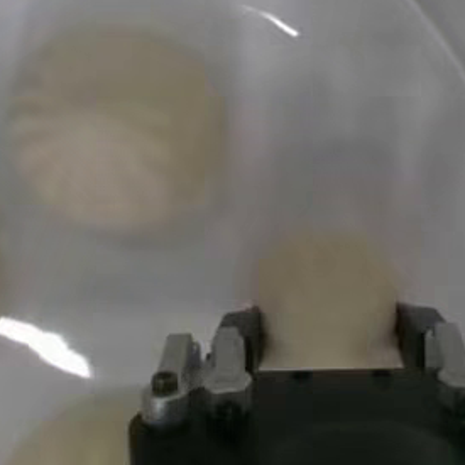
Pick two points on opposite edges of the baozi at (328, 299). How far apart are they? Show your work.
Actual size ≈ 5.8 cm
Edge pixels: (256, 303), (398, 297)
Size in pixels = √((398 - 256)² + (303 - 297)²) = 142 px
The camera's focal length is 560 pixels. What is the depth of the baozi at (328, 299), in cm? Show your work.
Depth = focal length × actual size / size in pixels = 560 × 5.8 / 142 = 22.9 cm
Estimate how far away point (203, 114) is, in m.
0.241
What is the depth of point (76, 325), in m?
0.235
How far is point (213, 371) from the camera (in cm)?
16.4
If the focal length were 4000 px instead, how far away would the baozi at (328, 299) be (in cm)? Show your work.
Depth = focal length × actual size / size in pixels = 4000 × 5.8 / 142 = 163.4 cm
